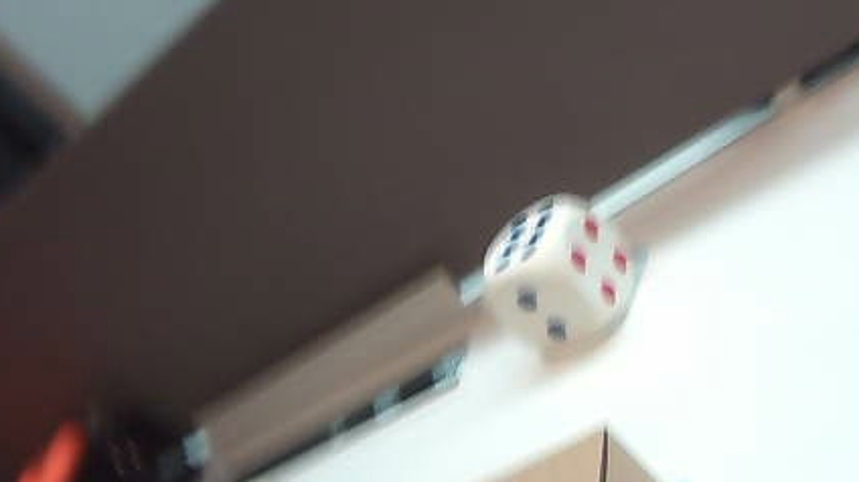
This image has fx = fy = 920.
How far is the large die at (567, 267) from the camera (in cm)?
66.5
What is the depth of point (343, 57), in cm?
73.7
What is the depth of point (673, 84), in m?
0.72
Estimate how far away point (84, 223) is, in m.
0.88
